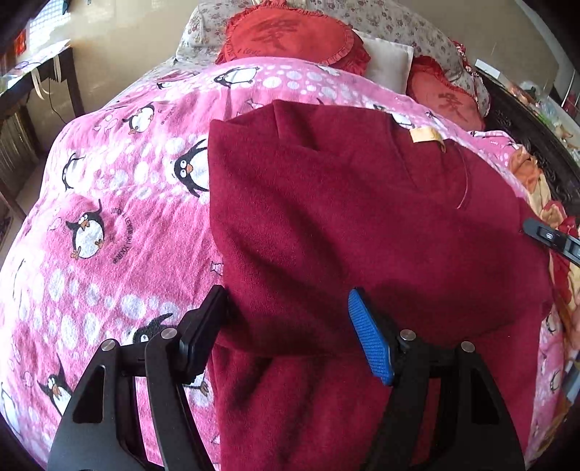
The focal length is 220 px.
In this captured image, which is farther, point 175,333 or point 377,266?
point 377,266

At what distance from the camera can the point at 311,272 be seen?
0.12m

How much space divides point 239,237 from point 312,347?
0.07 meters

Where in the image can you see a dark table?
[28,84]

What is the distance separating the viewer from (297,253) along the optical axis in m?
0.12

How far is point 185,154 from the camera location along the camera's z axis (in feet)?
0.54

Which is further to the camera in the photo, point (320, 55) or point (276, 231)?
point (320, 55)

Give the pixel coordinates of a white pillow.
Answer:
[388, 62]

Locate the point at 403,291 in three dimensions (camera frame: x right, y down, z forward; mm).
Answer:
(73, 34, 124)

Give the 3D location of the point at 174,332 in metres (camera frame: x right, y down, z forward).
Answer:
(-0.043, 0.036, 0.072)

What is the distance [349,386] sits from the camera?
11.0cm

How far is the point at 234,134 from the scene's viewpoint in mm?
137

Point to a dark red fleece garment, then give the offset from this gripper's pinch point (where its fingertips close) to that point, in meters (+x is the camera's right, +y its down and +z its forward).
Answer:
[344, 225], offset (0.035, -0.042, 0.001)

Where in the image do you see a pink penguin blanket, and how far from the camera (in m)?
[109,217], 0.139 m

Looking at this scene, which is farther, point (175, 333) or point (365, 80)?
point (365, 80)

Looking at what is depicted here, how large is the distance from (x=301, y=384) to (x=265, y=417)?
2.9 centimetres

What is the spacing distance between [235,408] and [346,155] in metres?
0.19

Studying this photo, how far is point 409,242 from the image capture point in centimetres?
13.3

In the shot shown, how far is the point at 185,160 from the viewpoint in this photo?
163mm

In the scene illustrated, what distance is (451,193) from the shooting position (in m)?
0.17

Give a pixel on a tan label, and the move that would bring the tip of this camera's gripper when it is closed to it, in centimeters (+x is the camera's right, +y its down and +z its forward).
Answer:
[424,135], offset (14.0, -13.8, 4.8)

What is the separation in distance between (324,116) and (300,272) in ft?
0.43
